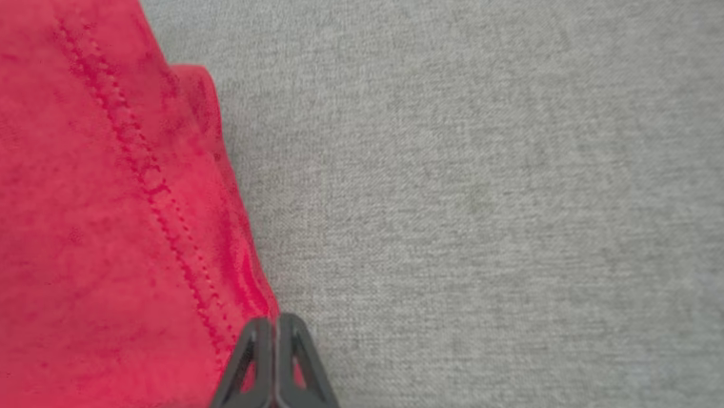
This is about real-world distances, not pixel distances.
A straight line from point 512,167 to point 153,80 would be 0.088 meters long.
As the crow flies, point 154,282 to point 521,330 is 0.081 meters.
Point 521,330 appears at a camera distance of 0.102 meters.
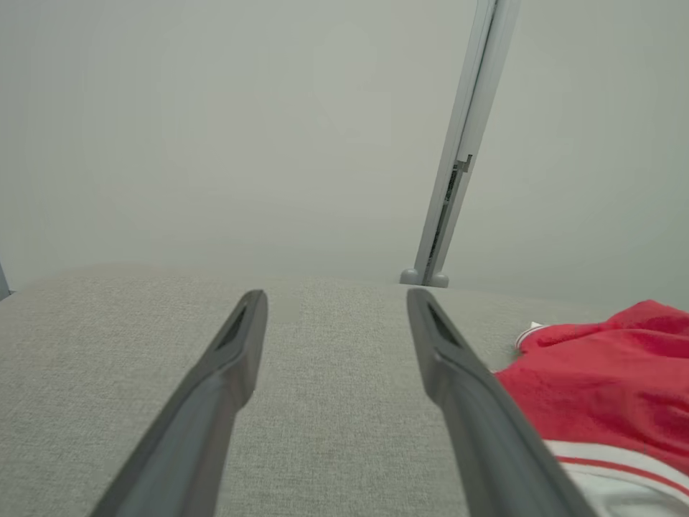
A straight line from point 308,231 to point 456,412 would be 0.705 meters long.
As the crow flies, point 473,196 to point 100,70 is 0.744 meters.
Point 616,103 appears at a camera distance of 0.672 meters.
